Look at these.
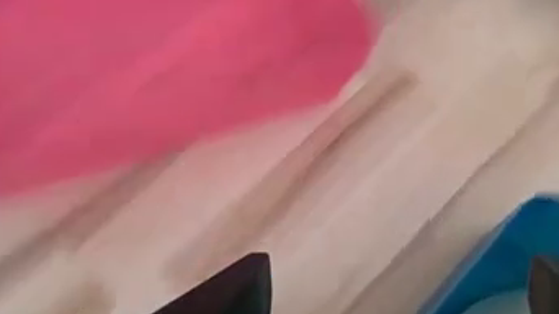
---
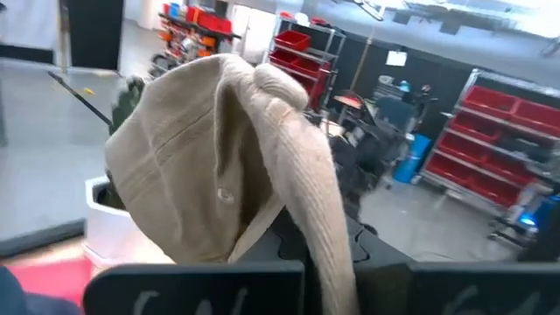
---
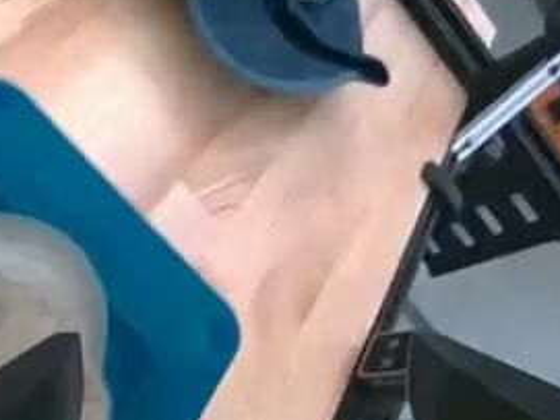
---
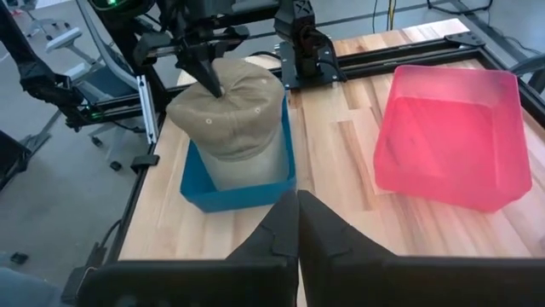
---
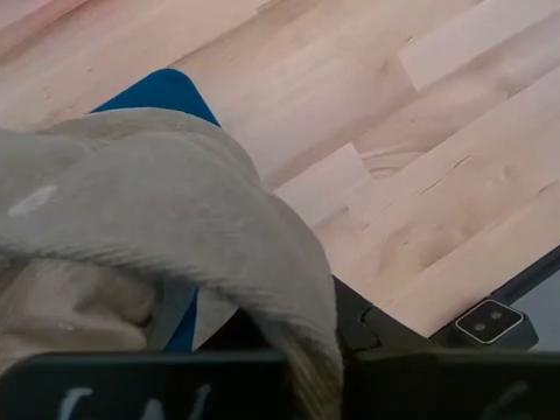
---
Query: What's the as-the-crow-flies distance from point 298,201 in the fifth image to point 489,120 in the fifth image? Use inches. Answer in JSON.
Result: {"answer_in": 8.0}
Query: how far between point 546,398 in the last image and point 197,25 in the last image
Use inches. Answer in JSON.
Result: {"answer_in": 13.9}
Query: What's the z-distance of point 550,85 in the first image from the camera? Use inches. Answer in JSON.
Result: {"answer_in": 13.9}
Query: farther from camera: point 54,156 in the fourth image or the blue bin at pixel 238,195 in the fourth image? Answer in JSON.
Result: {"answer": "point 54,156 in the fourth image"}
